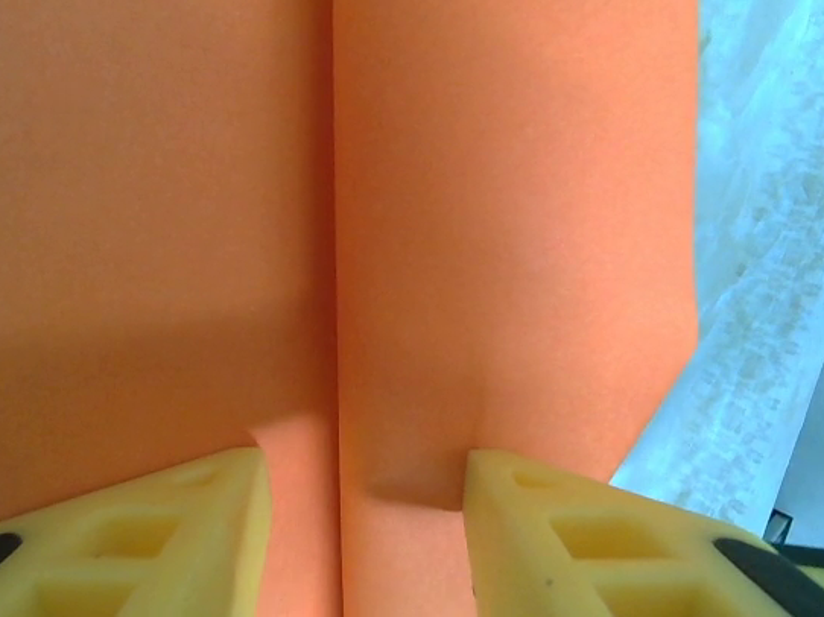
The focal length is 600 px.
> How far apart are the jaw tips and the paper at pixel (491, 193)?
(A) 22mm
(B) 104mm
(C) 48mm
(D) 225mm
C
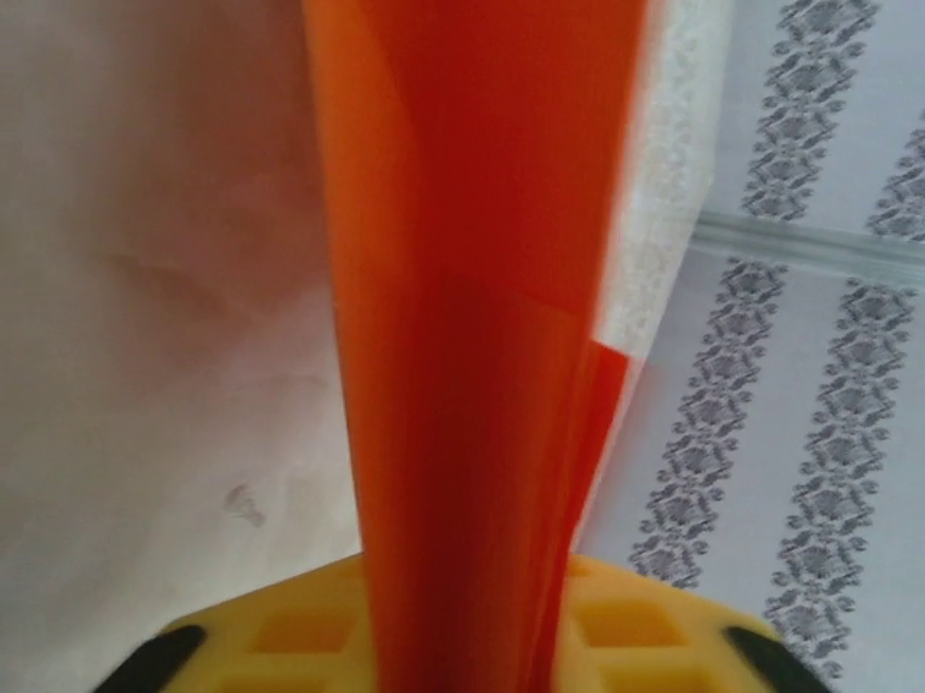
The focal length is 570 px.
> How far apart are the jaw tips and the orange paper at pixel (477, 363)?
(A) 229mm
(B) 493mm
(C) 107mm
(D) 50mm
D
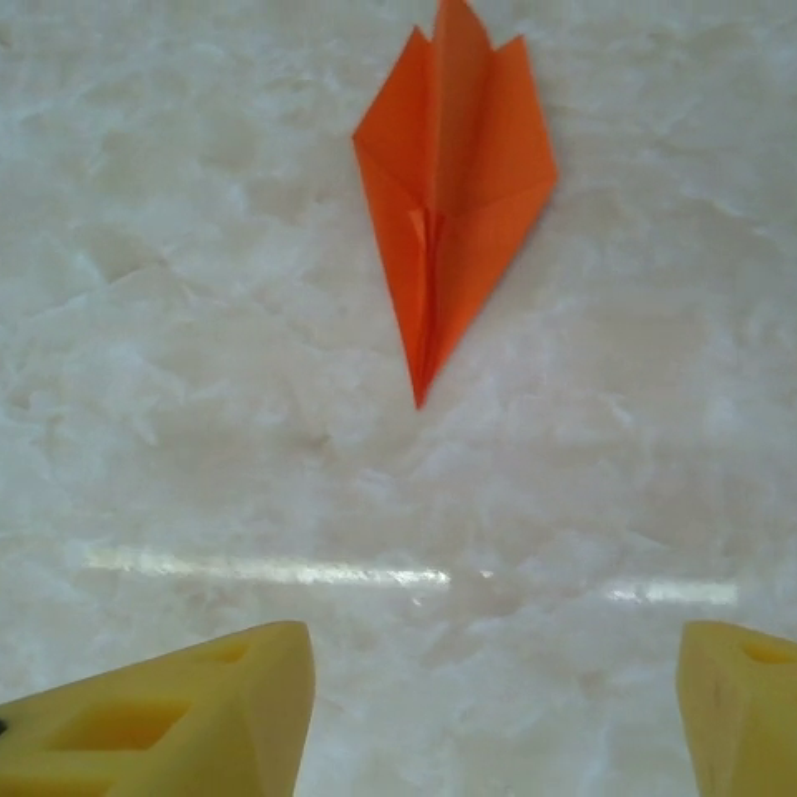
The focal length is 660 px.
> How far apart are the jaw tips and the paper plane?
(A) 127mm
(B) 61mm
(C) 265mm
C
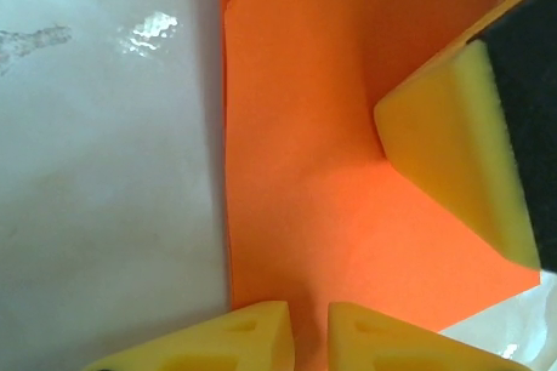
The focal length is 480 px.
> How far apart are the jaw tips and the sheet at pixel (310, 97)?
(A) 9mm
(B) 4mm
(C) 44mm
(D) 20mm
C
